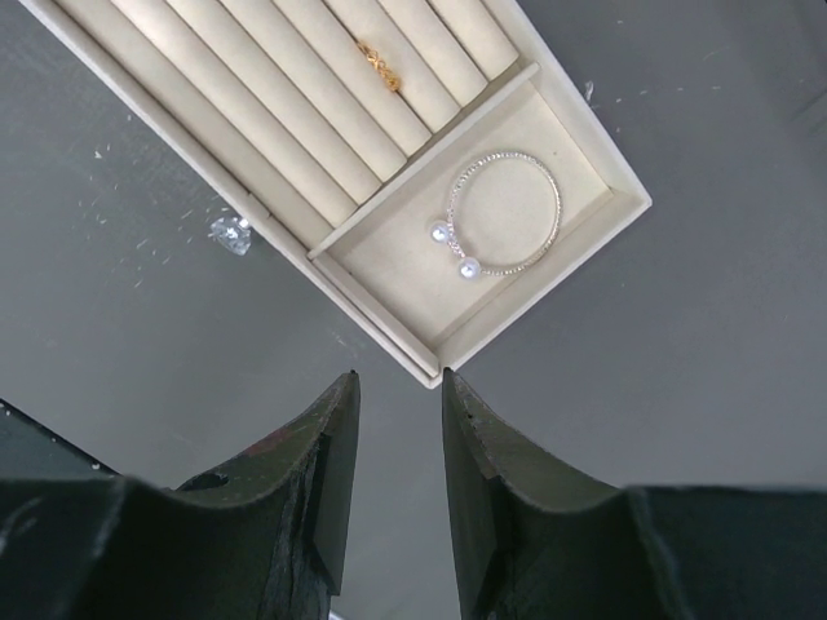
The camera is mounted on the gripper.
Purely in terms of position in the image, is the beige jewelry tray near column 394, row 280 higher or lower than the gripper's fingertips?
Higher.

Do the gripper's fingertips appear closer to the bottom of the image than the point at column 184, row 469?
No.

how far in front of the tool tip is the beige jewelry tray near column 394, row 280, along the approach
~3.6 inches.

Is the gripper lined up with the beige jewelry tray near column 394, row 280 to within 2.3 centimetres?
No.

